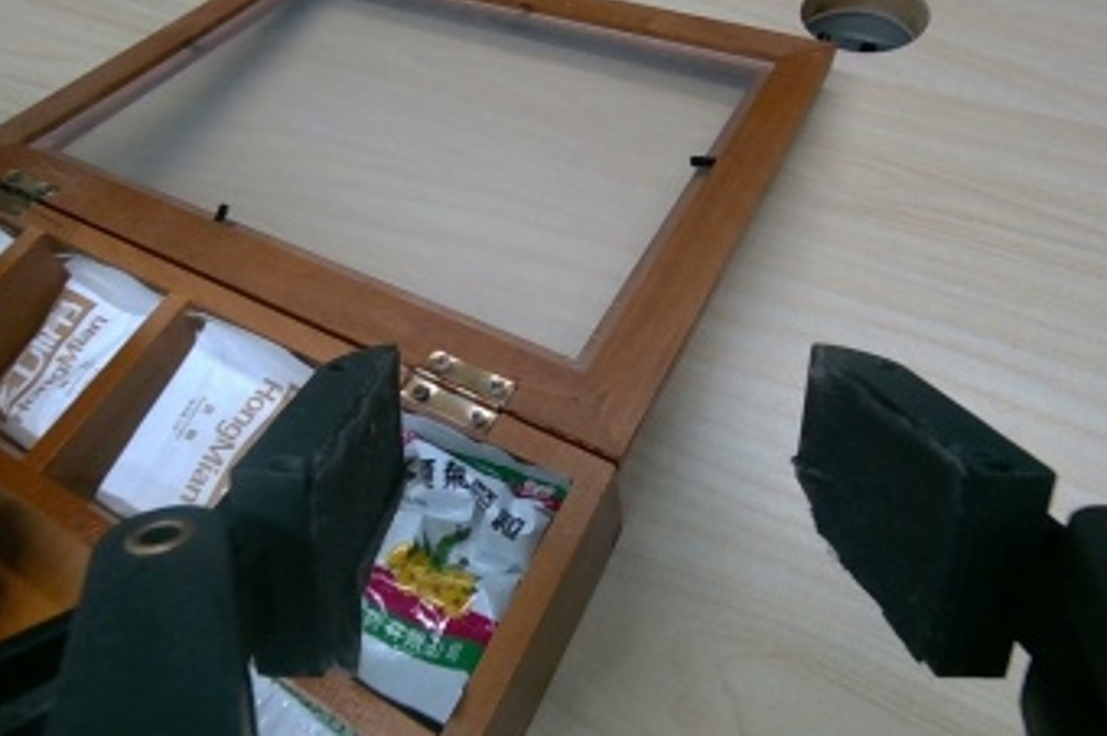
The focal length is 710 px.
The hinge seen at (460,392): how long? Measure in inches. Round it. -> 1 inch.
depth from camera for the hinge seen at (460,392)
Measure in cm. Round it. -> 17 centimeters.
